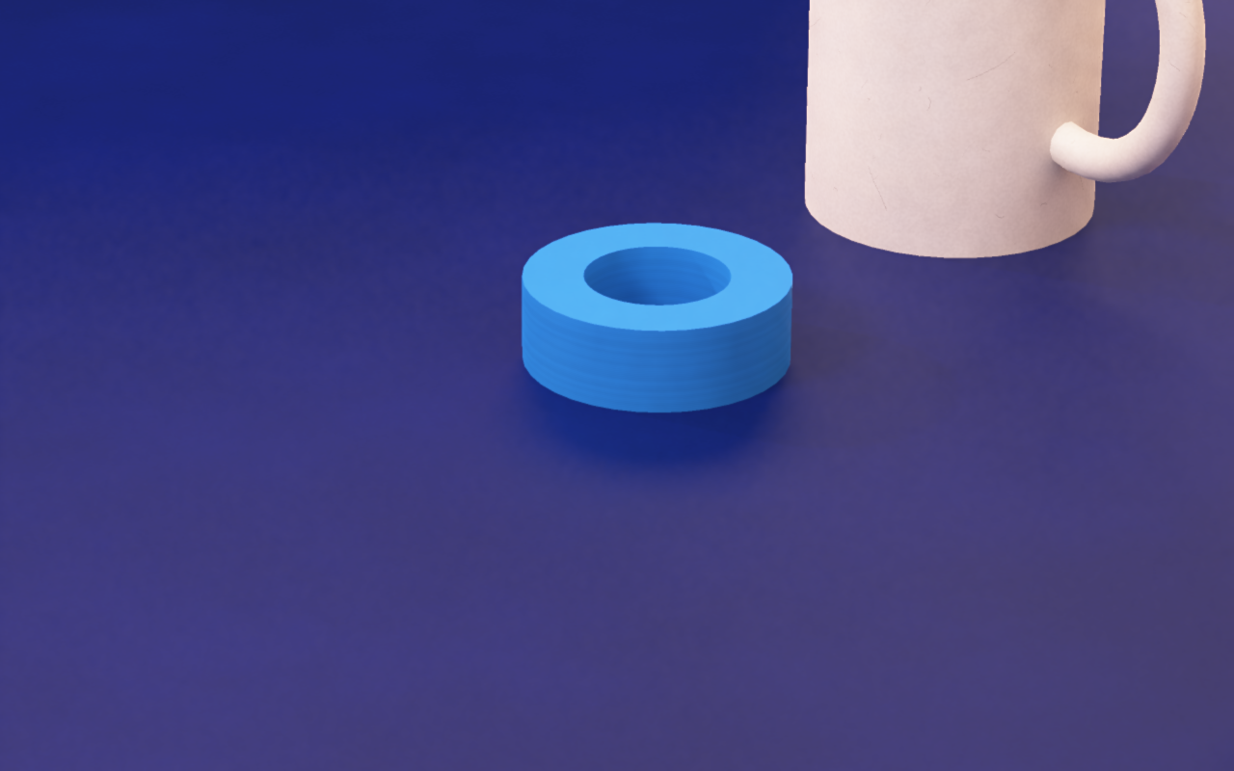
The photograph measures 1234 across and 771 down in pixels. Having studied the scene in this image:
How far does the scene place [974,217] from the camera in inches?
39.68

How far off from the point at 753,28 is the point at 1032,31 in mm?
168

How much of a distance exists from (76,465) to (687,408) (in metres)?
0.13

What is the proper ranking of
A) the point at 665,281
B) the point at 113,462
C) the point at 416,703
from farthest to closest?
1. the point at 665,281
2. the point at 113,462
3. the point at 416,703

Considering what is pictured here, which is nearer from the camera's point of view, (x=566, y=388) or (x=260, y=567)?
(x=260, y=567)

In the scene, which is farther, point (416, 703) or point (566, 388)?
point (566, 388)

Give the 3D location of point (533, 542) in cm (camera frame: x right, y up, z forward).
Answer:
(-1.7, -3.1, 88.0)

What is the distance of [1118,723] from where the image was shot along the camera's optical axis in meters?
0.81

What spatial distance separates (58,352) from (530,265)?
10.5 centimetres

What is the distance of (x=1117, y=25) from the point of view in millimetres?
1153

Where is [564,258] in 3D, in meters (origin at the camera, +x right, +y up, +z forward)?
(-0.011, 0.028, 0.962)

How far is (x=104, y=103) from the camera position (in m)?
1.10

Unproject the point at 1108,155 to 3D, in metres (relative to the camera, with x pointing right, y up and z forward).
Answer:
(0.111, 0.052, 0.996)

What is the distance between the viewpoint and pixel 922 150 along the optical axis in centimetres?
100.2

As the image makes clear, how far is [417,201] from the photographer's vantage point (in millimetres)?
1041

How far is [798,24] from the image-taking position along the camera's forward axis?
45.35 inches

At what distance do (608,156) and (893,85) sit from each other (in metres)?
0.10

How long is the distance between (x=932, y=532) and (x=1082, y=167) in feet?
0.48

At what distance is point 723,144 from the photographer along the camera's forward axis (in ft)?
3.53

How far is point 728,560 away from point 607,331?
3.02 inches

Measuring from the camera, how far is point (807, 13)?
1.16m

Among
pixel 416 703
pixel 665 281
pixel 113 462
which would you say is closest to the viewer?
pixel 416 703
